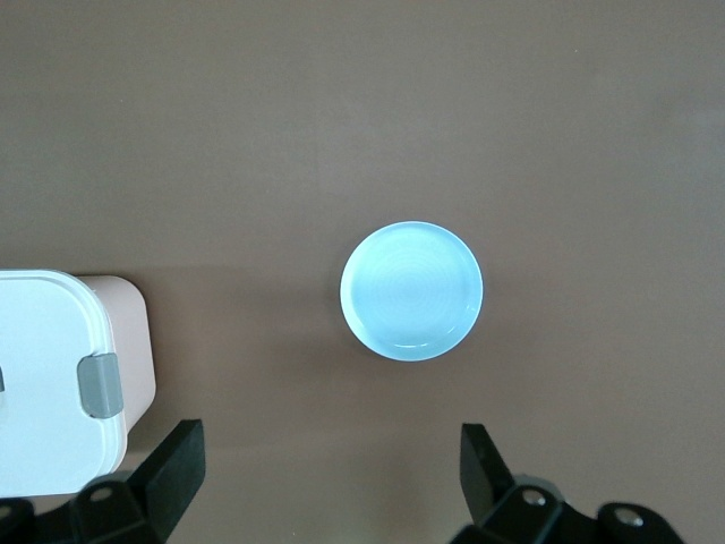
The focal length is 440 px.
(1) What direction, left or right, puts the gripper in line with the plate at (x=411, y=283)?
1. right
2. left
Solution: 1
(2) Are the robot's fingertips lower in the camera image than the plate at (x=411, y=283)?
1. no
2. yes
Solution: 2
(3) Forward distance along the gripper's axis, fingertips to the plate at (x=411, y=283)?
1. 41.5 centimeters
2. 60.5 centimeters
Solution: 1
